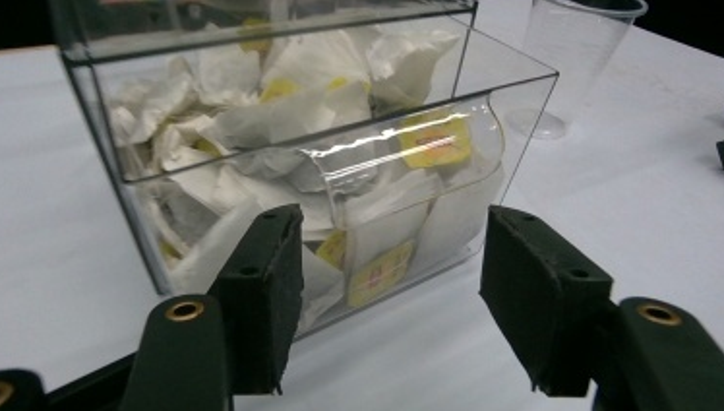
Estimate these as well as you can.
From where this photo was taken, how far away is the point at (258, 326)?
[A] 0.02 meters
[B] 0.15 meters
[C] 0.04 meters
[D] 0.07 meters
D
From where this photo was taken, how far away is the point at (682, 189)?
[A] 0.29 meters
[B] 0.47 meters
A
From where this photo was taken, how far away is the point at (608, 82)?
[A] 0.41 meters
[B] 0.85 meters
A
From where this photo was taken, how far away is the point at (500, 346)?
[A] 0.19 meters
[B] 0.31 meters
A
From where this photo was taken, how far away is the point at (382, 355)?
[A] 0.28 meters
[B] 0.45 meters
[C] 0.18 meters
C
